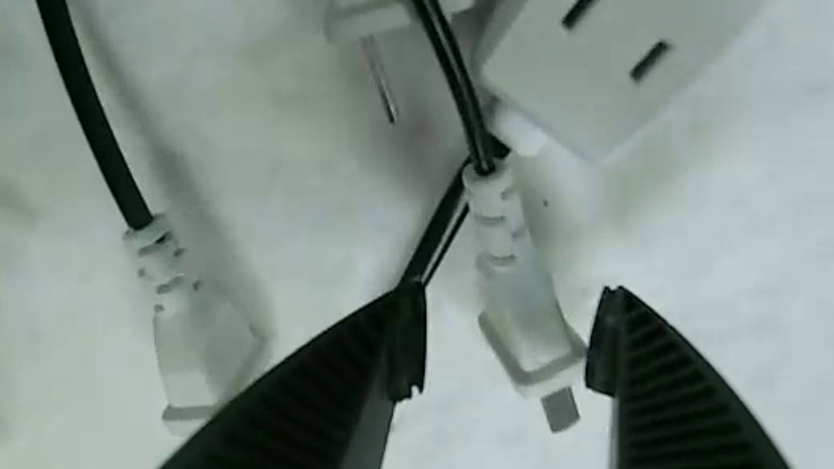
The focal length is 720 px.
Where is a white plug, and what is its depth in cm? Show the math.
Pixel: (540, 350)
Edges: (483, 312), (550, 284)
Apparent size = √((550 - 483)² + (312 - 284)²) = 73 px
Physical size ≈ 1.5 cm
Distance = focal length × physical size / apparent size = 720 × 1.5 / 73 = 14.8 cm
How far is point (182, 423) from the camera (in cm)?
14.5
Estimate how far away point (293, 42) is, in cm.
13.5
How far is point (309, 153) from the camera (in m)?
0.146
